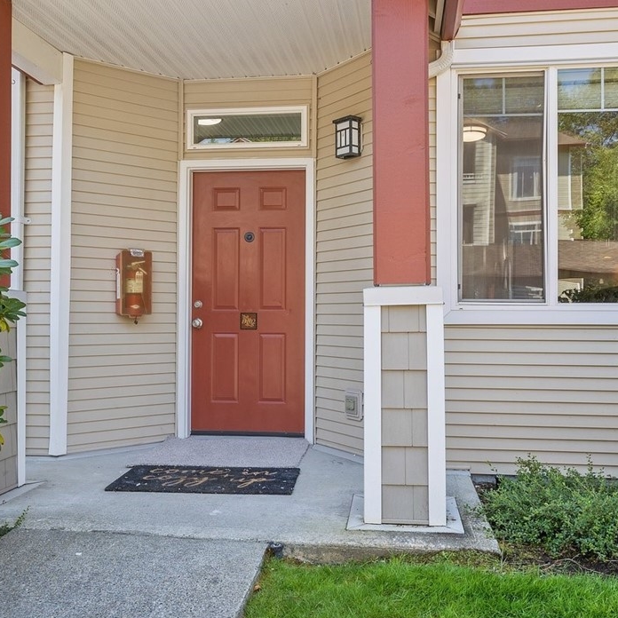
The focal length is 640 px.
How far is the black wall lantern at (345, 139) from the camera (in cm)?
453.1
